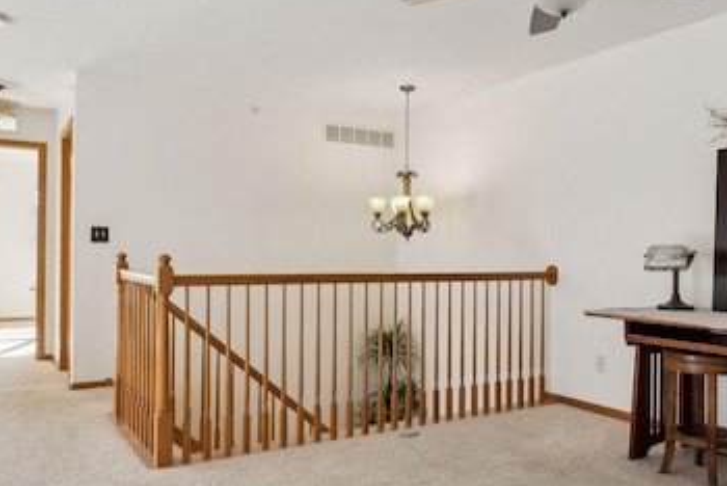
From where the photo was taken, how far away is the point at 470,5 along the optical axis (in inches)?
142

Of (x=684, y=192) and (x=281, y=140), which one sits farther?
(x=281, y=140)

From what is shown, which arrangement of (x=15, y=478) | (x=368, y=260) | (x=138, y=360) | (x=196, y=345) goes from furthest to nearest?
(x=368, y=260), (x=196, y=345), (x=138, y=360), (x=15, y=478)

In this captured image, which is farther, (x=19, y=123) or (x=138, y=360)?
(x=19, y=123)

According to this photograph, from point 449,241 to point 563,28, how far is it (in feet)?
7.70

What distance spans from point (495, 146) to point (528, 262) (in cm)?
101

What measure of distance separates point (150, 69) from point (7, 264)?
237 inches

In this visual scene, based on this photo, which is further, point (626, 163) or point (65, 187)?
point (65, 187)

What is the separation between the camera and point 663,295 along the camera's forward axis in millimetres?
4020

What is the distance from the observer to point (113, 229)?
5.20 m

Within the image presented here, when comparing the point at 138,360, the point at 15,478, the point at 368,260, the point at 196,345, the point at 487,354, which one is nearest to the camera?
the point at 15,478

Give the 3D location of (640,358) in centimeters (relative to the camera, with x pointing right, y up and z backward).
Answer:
(145, -60, -340)

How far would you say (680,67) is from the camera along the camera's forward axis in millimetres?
3940

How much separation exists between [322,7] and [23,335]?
6358 millimetres

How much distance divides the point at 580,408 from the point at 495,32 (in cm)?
258

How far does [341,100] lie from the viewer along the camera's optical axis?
19.1ft

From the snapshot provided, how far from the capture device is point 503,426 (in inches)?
161

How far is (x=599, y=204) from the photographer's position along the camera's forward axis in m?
4.44

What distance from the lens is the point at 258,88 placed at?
17.9 ft

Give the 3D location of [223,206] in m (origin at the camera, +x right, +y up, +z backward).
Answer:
(-1.20, 0.31, -5.68)

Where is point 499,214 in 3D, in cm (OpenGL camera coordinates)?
(110, 22, -529)

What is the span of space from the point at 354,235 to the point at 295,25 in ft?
8.83

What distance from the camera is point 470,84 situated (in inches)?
207
